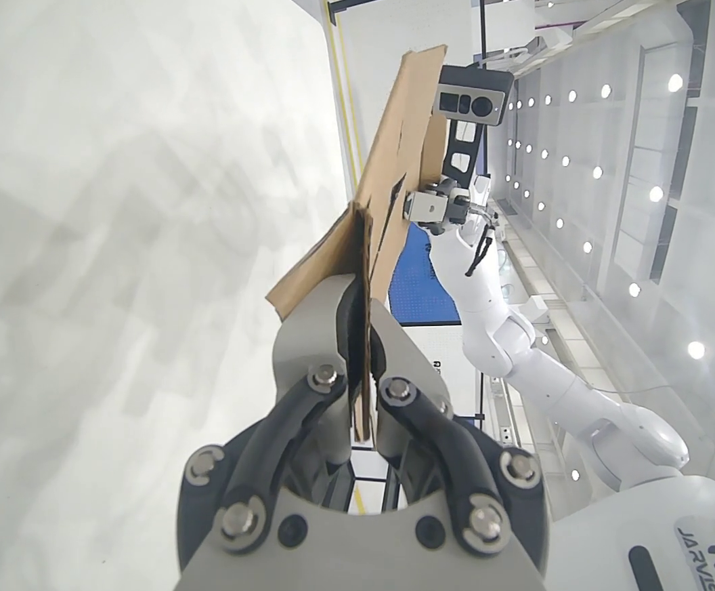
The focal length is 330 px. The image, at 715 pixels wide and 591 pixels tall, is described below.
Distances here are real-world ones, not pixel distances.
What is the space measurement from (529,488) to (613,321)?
6.051 metres

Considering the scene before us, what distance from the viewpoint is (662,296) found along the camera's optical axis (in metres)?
3.910

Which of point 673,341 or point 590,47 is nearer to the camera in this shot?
point 673,341

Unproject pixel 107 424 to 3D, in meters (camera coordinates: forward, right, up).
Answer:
(0.174, -0.138, -0.071)

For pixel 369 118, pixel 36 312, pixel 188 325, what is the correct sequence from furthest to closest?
pixel 369 118 → pixel 188 325 → pixel 36 312

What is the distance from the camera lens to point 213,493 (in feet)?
0.220

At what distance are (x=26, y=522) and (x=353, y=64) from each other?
3.198 m

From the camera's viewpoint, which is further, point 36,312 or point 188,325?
point 188,325

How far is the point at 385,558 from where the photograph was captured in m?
0.053

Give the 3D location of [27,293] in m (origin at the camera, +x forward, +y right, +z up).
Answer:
(0.140, -0.148, 0.001)

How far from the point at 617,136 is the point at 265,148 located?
5.955 meters

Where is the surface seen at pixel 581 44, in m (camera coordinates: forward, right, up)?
(4.690, 3.441, 3.870)

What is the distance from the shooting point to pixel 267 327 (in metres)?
0.351

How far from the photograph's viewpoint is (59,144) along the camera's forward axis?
6.06 inches

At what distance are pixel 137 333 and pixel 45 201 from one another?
0.276 ft

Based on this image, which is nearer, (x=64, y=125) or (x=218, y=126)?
(x=64, y=125)

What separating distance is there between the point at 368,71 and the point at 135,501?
3.127m

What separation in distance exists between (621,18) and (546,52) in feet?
3.910

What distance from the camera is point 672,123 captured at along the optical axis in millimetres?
3547

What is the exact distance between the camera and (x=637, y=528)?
33.6 centimetres

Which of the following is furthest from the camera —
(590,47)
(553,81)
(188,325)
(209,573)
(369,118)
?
(553,81)

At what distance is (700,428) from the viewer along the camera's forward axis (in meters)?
3.323

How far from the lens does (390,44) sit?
250.5 centimetres
